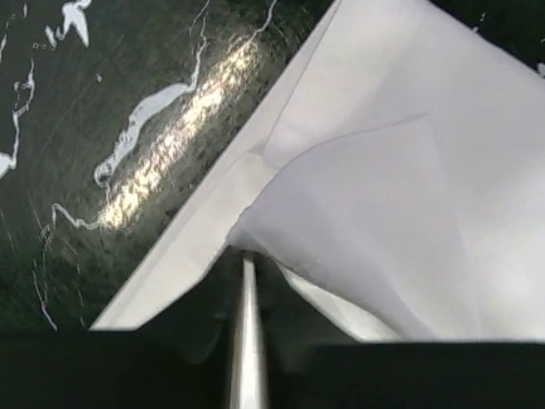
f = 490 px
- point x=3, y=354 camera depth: 1.3 inches
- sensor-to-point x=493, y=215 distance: 5.8 inches
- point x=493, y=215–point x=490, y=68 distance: 1.7 inches
